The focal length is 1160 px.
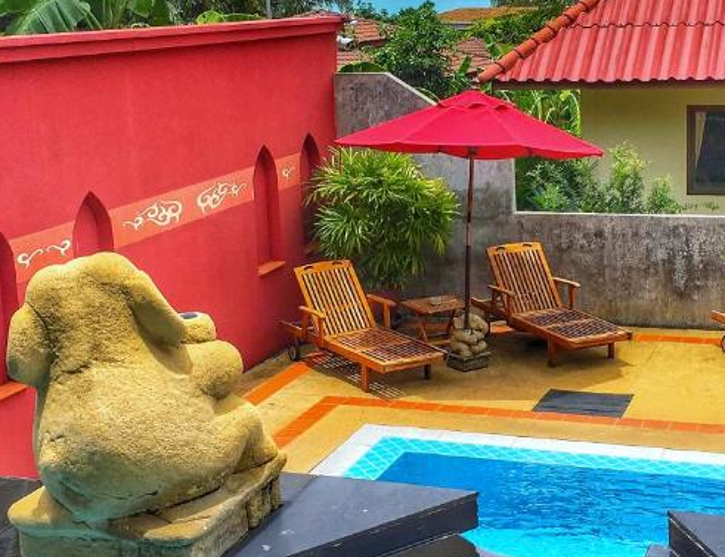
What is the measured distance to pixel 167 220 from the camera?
39.3 ft

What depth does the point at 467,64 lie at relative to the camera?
68.6 feet

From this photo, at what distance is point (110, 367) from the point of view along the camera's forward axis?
14.9 feet

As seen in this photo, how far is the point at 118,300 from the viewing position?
4.62 meters

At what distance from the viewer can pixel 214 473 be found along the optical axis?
4.61 m

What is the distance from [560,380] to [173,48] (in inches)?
212

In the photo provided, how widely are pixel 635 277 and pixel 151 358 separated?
10356mm

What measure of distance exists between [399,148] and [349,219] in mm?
1765

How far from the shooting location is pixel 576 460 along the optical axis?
10.4 m

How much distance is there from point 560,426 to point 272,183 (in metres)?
4.77

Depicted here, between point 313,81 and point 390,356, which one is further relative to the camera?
point 313,81

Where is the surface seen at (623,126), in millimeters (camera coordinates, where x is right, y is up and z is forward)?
(3878, 2256, 16959)

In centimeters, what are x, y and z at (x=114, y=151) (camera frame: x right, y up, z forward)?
(-235, 121, 1119)

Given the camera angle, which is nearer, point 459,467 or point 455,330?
point 459,467

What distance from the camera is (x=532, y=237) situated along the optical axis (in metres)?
14.4

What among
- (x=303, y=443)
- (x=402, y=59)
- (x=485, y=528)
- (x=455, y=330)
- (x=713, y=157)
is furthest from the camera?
(x=402, y=59)

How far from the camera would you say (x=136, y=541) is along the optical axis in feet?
14.9

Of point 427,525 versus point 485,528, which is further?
point 485,528

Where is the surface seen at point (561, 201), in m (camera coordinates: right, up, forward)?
(2.63, 1.01, 15.15)

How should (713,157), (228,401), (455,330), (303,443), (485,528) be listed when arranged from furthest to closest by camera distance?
(713,157)
(455,330)
(303,443)
(485,528)
(228,401)

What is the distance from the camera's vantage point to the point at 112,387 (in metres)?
4.49

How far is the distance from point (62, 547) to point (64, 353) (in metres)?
0.77

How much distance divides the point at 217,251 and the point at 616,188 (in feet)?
18.3
